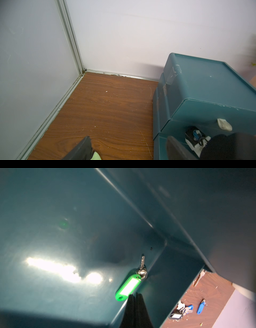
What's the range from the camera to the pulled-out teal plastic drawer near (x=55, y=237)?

Roughly 9.0 centimeters from the viewpoint.

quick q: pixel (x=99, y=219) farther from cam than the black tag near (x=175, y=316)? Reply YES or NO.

NO

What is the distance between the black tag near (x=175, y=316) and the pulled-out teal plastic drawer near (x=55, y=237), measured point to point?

I get 31.6 centimeters.

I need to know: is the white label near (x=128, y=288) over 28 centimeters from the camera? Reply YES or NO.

NO

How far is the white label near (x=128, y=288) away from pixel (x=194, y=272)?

About 9.6 centimeters apart.

